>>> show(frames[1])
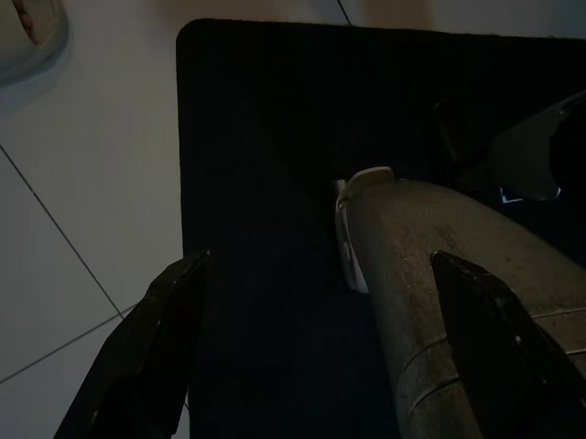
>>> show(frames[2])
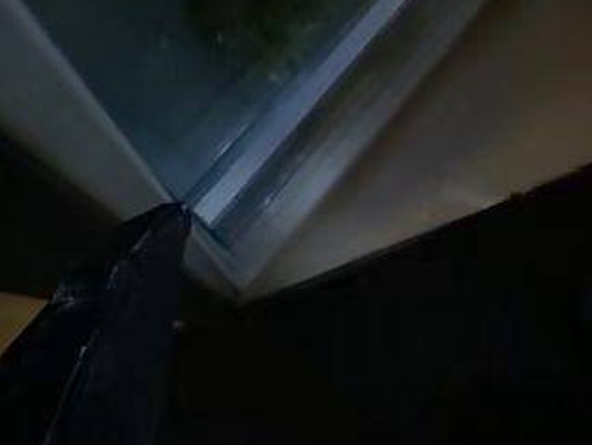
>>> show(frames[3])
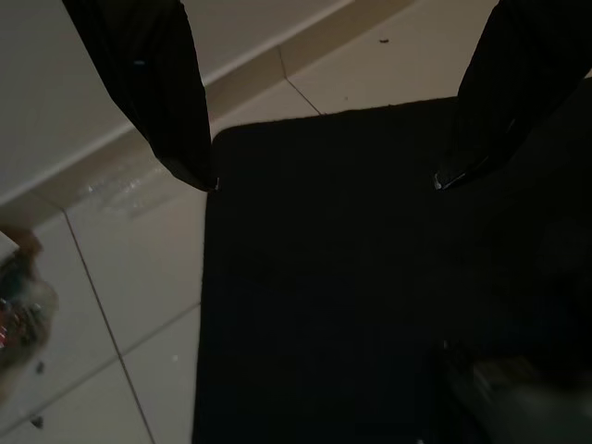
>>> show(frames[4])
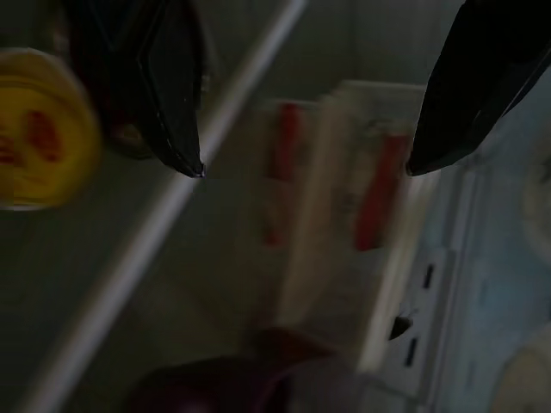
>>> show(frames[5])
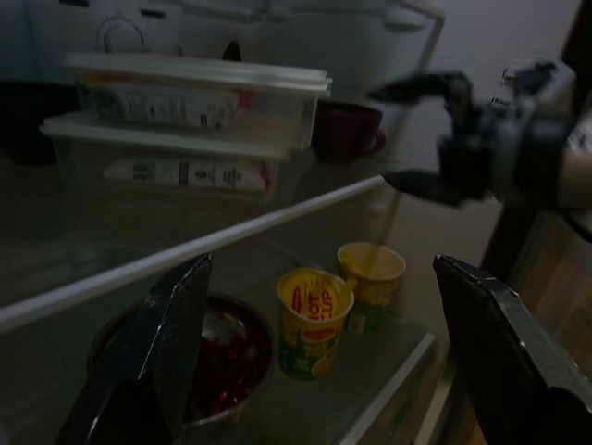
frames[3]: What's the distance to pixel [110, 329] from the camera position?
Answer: 0.666 m from the camera.
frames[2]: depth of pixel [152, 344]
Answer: About 0.097 m from the camera.
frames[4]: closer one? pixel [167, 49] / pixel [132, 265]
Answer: Pixel [167, 49] is nearer.
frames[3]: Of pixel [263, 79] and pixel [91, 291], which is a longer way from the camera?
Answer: The more distant is pixel [263, 79].
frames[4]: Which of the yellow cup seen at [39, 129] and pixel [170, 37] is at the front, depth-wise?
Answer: Pixel [170, 37], I think.
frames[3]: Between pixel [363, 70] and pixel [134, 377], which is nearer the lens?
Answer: Looks like pixel [134, 377].
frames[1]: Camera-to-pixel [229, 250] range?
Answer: 0.595 m.
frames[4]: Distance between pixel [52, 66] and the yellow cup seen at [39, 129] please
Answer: Roughly 0.041 m.
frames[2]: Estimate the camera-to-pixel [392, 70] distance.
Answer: Around 0.643 m.
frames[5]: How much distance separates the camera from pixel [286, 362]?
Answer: Close to 0.423 m.
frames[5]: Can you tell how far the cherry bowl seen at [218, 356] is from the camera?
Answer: Maybe 0.395 m.
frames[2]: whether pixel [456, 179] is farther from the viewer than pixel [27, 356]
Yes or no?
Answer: Yes
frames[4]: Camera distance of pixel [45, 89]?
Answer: Close to 0.214 m.
